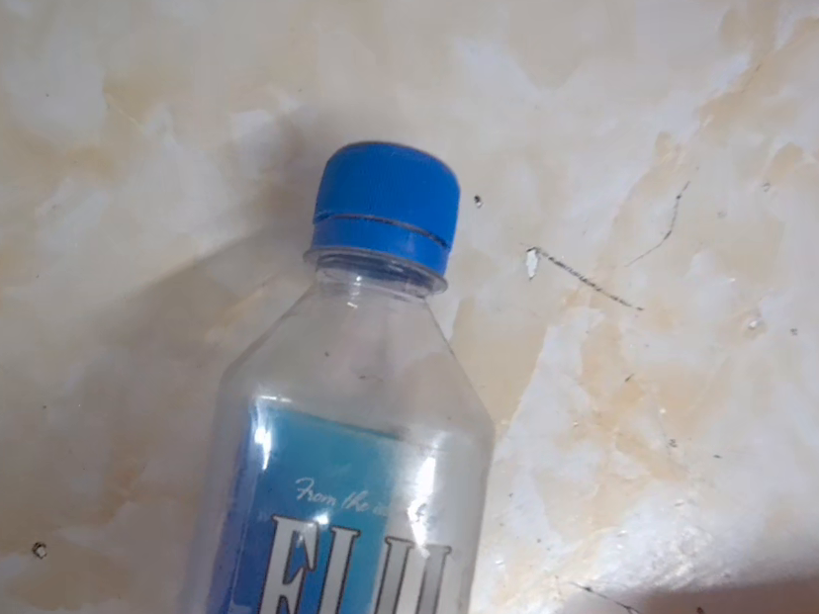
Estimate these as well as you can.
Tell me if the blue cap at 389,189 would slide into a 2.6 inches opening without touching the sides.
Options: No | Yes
Yes
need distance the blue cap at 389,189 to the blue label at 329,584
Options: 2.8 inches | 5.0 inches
2.8 inches
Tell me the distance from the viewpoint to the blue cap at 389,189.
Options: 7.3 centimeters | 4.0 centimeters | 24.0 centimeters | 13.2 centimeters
13.2 centimeters
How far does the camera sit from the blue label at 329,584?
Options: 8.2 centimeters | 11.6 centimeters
11.6 centimeters
